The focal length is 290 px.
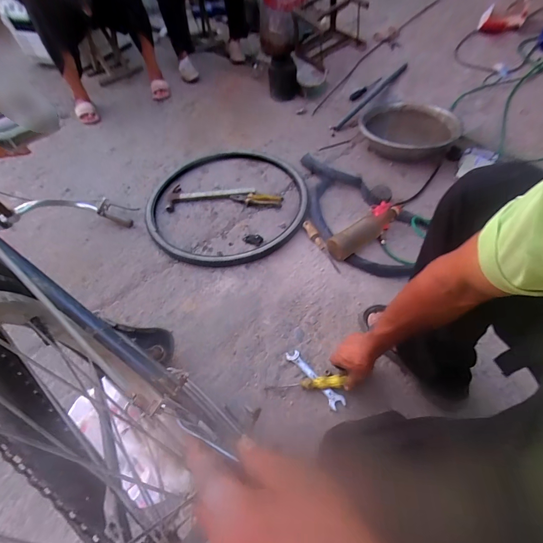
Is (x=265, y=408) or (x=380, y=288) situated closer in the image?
(x=265, y=408)

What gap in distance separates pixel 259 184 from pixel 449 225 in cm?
76.5

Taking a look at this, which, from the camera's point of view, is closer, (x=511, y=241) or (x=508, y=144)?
(x=511, y=241)

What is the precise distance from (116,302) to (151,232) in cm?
26.5

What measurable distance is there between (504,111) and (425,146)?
47.2 cm

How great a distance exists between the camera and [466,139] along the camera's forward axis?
1.17 meters

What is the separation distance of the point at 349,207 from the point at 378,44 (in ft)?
4.26

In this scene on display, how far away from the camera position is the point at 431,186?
1.07 metres

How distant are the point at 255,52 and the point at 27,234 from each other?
1.75 metres

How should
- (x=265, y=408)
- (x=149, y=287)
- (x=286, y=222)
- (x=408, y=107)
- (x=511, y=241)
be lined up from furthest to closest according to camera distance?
(x=408, y=107)
(x=286, y=222)
(x=149, y=287)
(x=265, y=408)
(x=511, y=241)

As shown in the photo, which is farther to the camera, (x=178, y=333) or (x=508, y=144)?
(x=508, y=144)

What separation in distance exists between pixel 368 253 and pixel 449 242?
0.39 metres

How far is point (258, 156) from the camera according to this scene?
124.5 centimetres

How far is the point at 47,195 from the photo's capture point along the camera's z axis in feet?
3.87

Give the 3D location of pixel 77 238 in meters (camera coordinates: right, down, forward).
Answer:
(-0.691, -0.116, 1.034)

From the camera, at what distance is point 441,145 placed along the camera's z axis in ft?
3.66

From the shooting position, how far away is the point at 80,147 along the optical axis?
1365 mm

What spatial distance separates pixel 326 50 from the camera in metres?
1.66

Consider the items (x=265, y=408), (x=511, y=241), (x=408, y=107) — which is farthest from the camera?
(x=408, y=107)

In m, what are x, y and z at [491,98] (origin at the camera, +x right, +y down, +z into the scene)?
(0.990, -0.779, 1.307)

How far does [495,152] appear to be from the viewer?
1.17 m

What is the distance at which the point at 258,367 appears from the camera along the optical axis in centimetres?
72.8

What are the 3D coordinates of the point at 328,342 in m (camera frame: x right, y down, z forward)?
(0.148, 0.186, 0.759)
